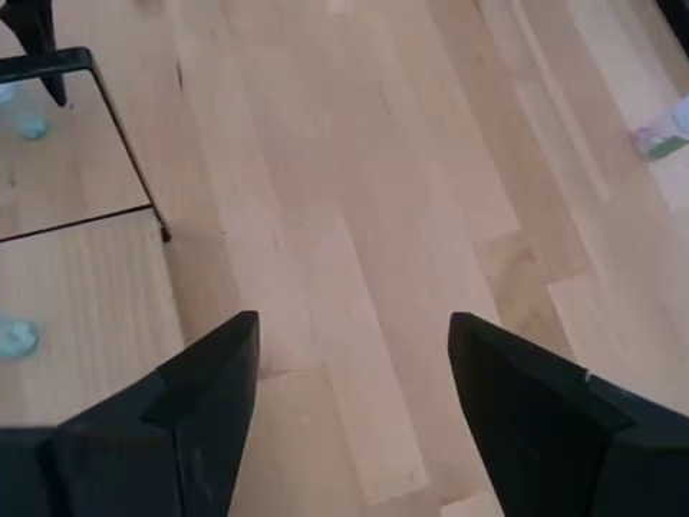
Measure how far the translucent bottle @ [12, 105] sits above or below the gripper's centerline in the wrist view.
A) up 42 millimeters B) down 42 millimeters

A

The translucent bottle @ [12, 105] sits on which side of the fingers, left or right?
A) right B) left

B

Is the translucent bottle @ [12, 105] still farther away than 100 millimeters along the line the tool tip is pointing?
A) No B) Yes

B

